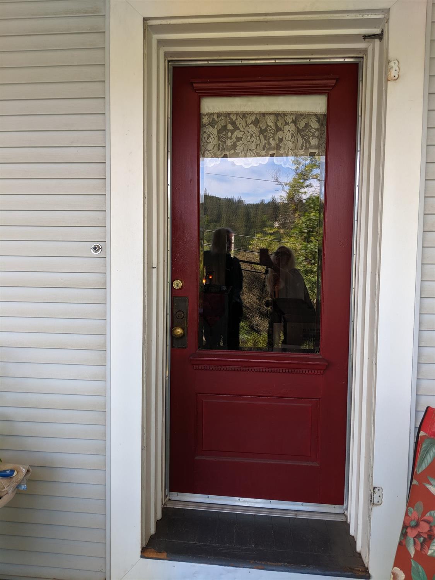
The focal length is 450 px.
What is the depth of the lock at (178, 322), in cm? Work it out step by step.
Edge pixels: (180, 296), (178, 348)
Actual size ≈ 24.6 cm
Apparent size = sqrt((180 - 178)^2 + (348 - 296)^2) = 52 px
Distance = focal length * actual size / apparent size = 450 * 24.6 / 52 = 212.9 cm
